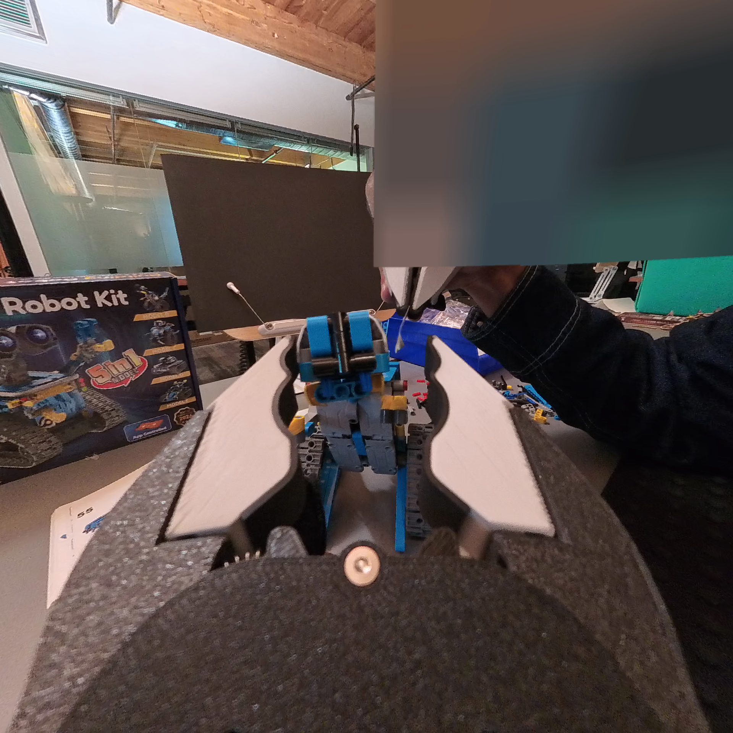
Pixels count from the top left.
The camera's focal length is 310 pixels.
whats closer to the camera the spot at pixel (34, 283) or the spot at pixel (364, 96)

the spot at pixel (34, 283)

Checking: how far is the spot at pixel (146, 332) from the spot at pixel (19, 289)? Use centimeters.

about 11.5 cm

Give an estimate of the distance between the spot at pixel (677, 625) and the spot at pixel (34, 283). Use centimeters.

about 60.1 cm

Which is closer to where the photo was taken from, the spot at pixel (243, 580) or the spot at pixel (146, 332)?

the spot at pixel (243, 580)

